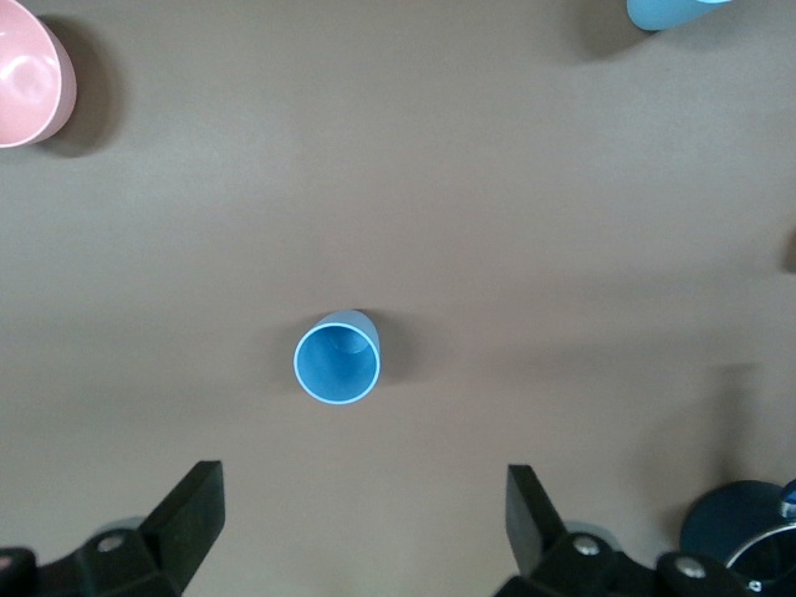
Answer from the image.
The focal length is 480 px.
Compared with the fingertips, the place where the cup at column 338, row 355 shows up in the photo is higher.
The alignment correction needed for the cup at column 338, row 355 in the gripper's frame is 5.4 cm to the left and 4.2 cm down.
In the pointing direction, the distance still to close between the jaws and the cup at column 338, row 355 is 36.0 cm.
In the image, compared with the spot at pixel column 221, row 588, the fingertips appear higher.
